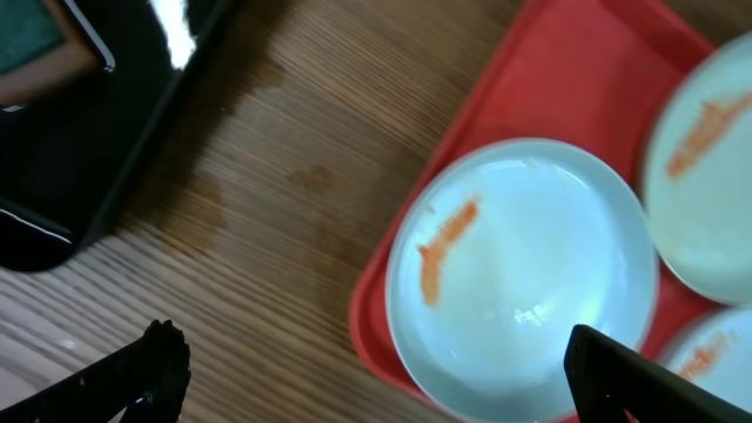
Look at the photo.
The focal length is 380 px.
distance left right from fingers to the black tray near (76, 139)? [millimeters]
166 millimeters to the left, roughly.
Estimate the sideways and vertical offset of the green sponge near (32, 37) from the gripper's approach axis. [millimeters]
Shift 168 millimeters to the left and 68 millimeters up.
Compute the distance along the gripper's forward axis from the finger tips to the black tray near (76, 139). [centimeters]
13.6 centimeters forward.
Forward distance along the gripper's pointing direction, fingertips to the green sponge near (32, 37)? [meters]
The green sponge near (32, 37) is 0.133 meters ahead.
